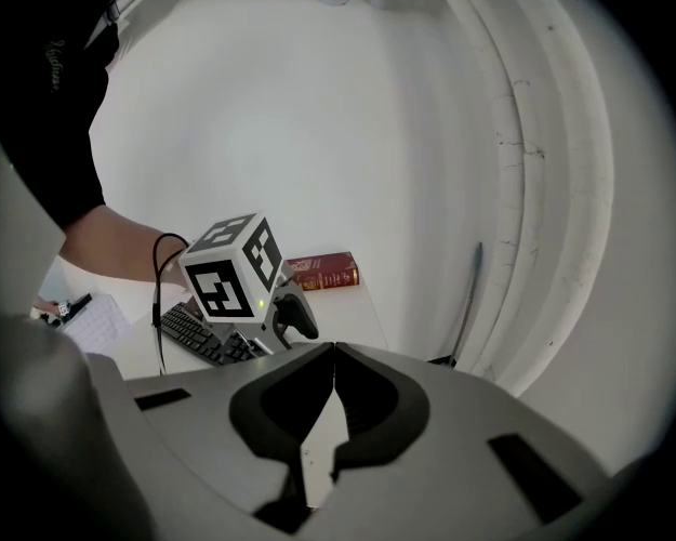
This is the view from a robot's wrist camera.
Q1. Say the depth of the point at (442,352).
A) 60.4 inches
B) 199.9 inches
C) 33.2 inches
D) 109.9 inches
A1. C)

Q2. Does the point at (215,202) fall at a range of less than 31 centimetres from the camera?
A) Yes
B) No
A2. B)

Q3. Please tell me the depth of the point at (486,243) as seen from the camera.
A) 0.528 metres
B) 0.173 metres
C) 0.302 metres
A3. A)

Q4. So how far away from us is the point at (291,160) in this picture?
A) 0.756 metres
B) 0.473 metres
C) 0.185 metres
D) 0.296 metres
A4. B)

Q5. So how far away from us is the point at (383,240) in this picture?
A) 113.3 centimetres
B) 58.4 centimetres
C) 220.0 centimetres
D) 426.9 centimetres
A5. B)

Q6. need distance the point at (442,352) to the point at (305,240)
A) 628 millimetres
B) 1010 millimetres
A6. B)

